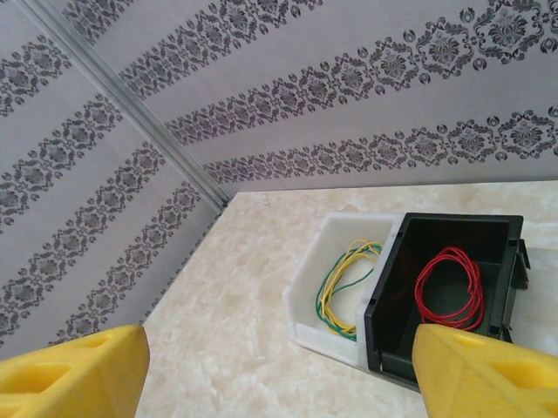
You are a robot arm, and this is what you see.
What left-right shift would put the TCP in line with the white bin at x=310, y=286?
Right: 0.044 metres
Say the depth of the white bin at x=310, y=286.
About 0.468 metres
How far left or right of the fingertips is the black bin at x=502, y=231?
Right: 0.229 metres
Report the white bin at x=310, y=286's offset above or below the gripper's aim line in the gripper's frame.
Down: 0.222 metres
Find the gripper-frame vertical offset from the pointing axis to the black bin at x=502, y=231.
Down: 0.096 metres
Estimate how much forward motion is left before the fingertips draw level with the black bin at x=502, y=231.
About 0.235 metres
